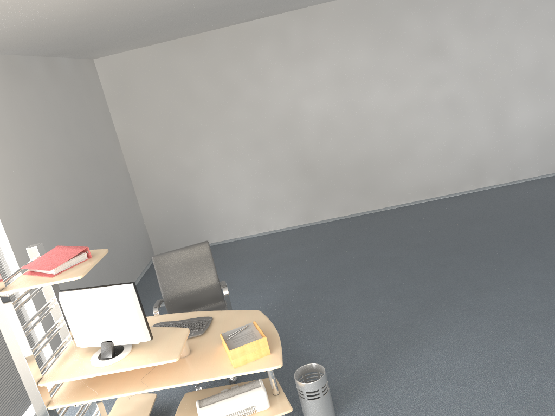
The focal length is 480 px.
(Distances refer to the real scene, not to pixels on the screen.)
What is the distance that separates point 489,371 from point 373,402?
2.72 ft

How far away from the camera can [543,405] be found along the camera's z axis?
2915 millimetres

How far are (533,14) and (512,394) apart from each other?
17.4 ft

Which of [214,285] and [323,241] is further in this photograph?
[323,241]

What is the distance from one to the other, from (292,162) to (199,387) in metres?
3.89

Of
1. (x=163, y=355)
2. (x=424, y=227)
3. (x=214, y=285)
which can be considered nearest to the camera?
(x=163, y=355)

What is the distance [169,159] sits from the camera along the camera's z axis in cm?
701

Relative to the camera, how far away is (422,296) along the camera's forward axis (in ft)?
14.7

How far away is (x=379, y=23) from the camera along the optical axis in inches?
253

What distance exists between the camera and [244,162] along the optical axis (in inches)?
275

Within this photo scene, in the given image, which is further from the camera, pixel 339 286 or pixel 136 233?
pixel 136 233

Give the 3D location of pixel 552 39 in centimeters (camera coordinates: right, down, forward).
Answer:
(366, -225, 641)

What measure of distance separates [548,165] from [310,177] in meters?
3.40

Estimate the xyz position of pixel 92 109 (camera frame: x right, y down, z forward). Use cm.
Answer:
(-242, -129, 629)

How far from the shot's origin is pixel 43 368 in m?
2.87

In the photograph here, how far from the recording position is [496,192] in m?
6.76

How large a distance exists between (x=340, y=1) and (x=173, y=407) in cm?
528

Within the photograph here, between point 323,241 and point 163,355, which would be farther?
point 323,241

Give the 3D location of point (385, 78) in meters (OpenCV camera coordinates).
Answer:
(1.49, -1.78, 6.61)

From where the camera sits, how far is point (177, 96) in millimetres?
6754

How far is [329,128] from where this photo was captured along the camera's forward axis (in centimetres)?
682

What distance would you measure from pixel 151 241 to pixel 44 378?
183 inches

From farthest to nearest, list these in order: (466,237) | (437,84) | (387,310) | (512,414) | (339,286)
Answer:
(437,84), (466,237), (339,286), (387,310), (512,414)
